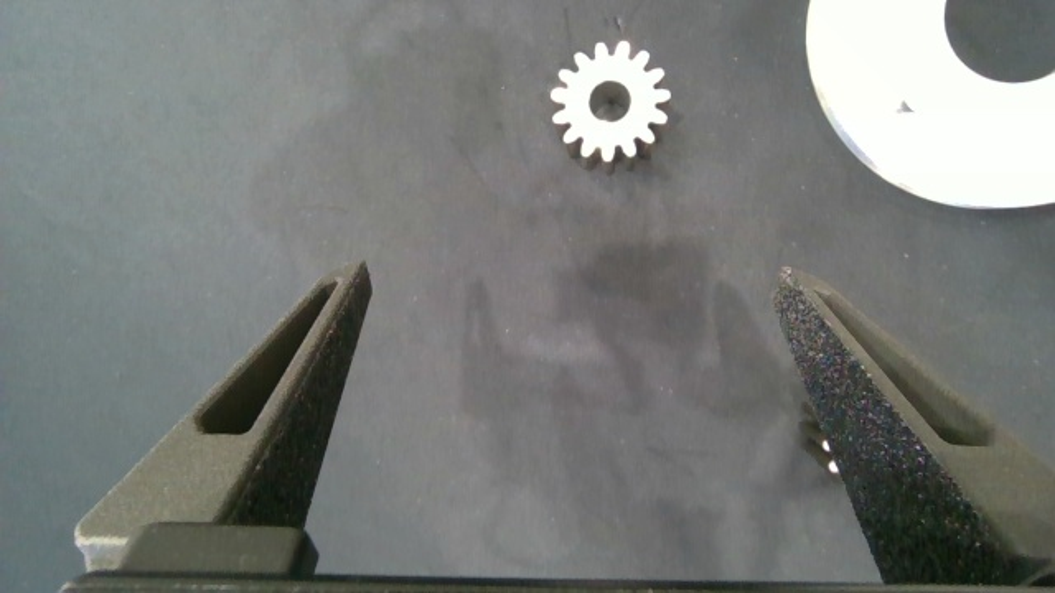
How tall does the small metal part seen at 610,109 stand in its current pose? Around 0.9in.
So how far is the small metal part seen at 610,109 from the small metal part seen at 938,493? Around 6.9in.
